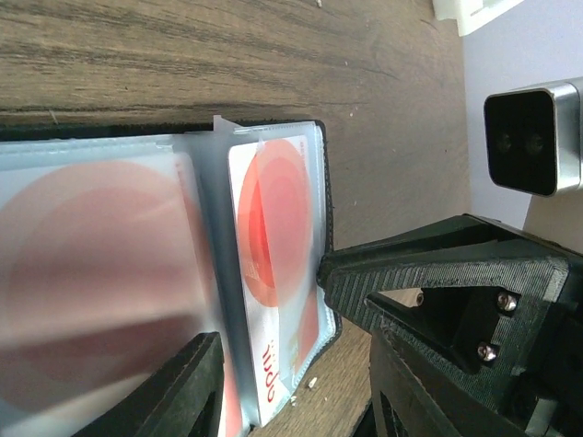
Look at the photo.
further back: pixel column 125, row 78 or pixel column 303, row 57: pixel column 303, row 57
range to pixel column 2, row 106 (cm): 7
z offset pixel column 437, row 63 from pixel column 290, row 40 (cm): 23
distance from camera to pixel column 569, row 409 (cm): 12
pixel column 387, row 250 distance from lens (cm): 15
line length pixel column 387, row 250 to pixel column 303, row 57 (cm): 9
